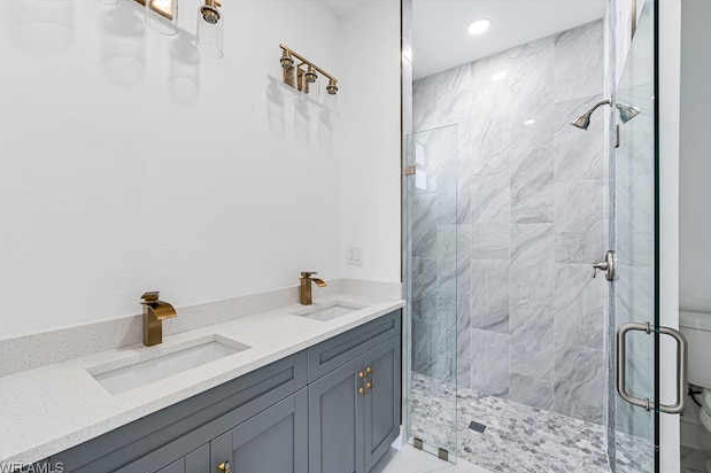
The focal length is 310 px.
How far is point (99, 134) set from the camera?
1032 mm

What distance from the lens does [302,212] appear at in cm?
182

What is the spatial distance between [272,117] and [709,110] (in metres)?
1.86

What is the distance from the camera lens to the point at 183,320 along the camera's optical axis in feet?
4.05

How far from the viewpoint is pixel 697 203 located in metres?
1.24

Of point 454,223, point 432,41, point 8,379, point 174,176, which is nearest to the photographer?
point 8,379

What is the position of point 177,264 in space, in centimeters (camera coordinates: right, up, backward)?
(-73, -11, -124)

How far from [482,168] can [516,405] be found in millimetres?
1848

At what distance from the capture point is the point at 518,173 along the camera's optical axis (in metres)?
2.35

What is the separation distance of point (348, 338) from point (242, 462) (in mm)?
601

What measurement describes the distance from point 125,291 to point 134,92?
0.73 m

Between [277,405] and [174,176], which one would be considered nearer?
[277,405]

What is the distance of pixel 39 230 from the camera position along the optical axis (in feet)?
2.98

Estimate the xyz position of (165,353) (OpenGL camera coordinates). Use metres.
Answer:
(-0.67, -0.41, -1.07)

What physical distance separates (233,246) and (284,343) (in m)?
0.59

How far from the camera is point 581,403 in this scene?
6.96ft

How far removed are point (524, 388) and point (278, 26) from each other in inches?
115

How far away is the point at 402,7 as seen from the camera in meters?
1.89

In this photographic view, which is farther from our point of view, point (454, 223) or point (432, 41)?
point (432, 41)

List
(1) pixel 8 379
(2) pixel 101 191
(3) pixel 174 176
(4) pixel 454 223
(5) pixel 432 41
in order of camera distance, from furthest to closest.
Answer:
(5) pixel 432 41
(4) pixel 454 223
(3) pixel 174 176
(2) pixel 101 191
(1) pixel 8 379

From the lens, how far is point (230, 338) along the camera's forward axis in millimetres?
1162

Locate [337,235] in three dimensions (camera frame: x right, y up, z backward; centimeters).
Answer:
(-13, 0, -208)
